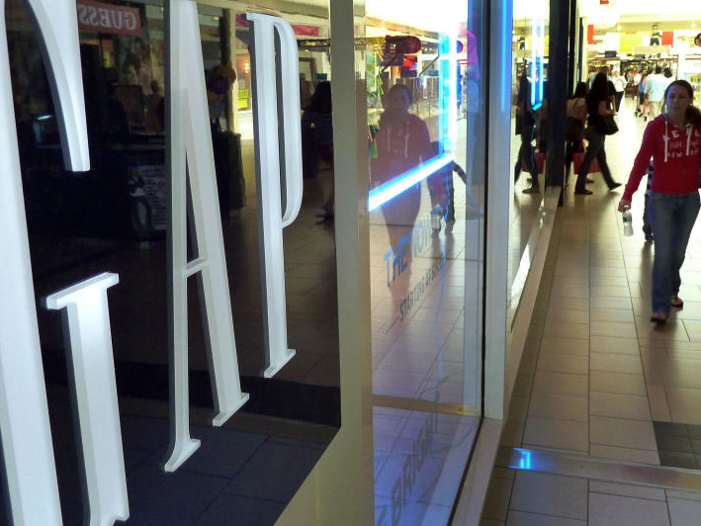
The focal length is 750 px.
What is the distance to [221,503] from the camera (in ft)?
2.56

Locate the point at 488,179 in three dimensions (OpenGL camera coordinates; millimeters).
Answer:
(583, 352, -3168)

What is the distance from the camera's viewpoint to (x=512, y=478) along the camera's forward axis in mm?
3013

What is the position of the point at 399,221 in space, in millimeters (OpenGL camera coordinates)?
(125, 103, -1898)

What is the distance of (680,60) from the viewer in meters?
26.9

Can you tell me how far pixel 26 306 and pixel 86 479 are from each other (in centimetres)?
16

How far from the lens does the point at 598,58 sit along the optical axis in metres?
33.6

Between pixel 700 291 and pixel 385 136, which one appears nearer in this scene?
pixel 385 136

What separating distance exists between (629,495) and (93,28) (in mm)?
2786

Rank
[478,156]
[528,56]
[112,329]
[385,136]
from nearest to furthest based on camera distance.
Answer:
[112,329] → [385,136] → [478,156] → [528,56]

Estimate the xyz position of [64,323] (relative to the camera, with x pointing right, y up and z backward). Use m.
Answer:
(-0.21, -0.04, -0.55)

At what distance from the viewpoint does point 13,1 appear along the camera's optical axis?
50 centimetres

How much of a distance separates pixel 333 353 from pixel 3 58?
71 cm

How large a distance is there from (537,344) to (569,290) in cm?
128

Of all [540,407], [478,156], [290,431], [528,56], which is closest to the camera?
[290,431]

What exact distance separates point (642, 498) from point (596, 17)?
2346 cm

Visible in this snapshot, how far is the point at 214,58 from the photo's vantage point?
0.77 m

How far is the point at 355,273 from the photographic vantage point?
1188 mm

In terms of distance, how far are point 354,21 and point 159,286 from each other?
67 centimetres

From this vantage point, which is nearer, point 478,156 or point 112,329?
point 112,329

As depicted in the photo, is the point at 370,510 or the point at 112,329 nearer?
the point at 112,329

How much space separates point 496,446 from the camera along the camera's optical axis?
304 cm

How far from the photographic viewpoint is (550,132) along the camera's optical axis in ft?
29.3
